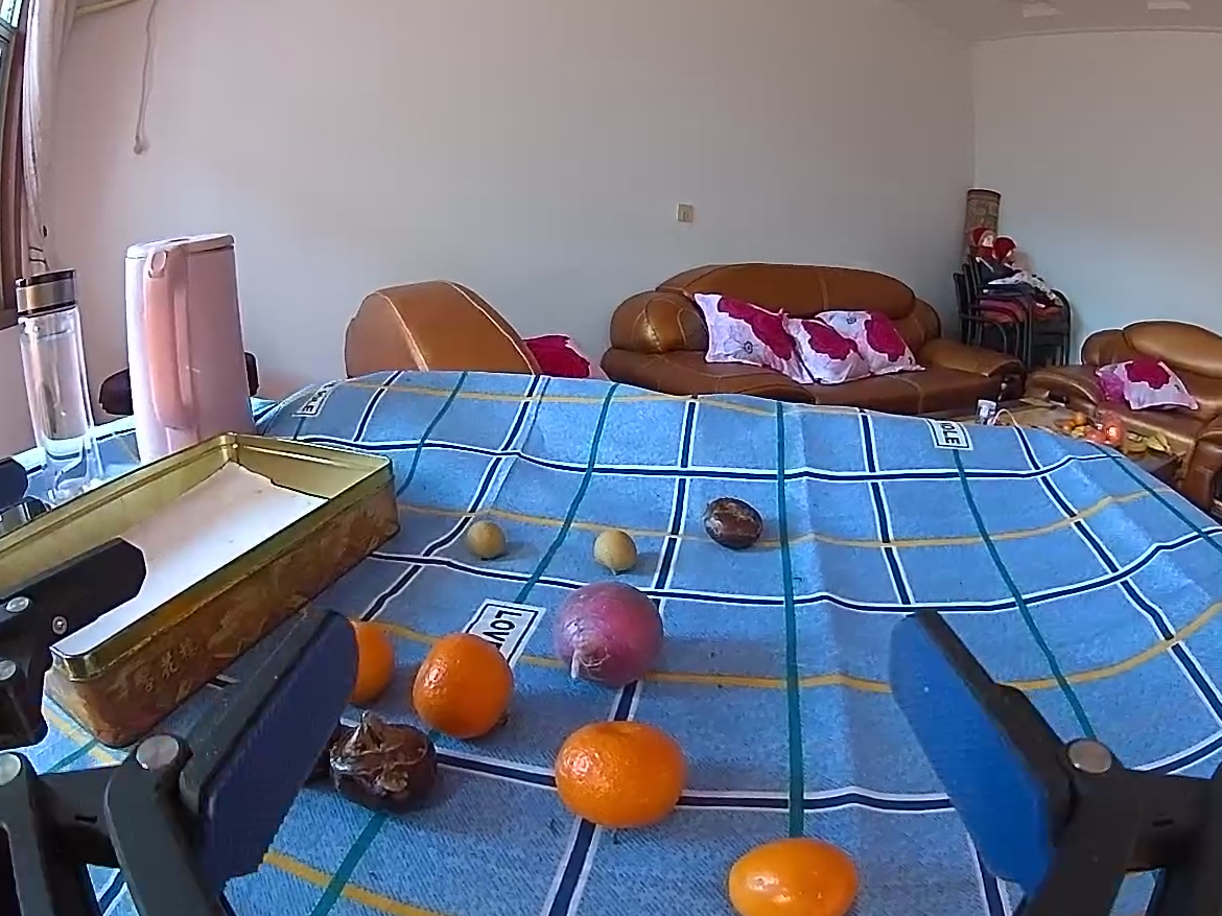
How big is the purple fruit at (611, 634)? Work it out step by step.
True size ≈ 5.0 cm
Edges: (554, 634), (663, 634)
Size in pixels = 663 - 554 = 109 px
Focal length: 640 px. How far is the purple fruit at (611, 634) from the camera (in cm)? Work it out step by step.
Depth = focal length · true size / size in pixels = 640 · 5.0 / 109 = 29.4 cm
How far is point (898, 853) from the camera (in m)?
0.184
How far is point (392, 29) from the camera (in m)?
2.192
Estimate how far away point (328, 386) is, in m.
0.640
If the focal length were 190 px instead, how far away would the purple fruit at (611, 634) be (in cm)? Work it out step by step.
Depth = focal length · true size / size in pixels = 190 · 5.0 / 109 = 8.7 cm
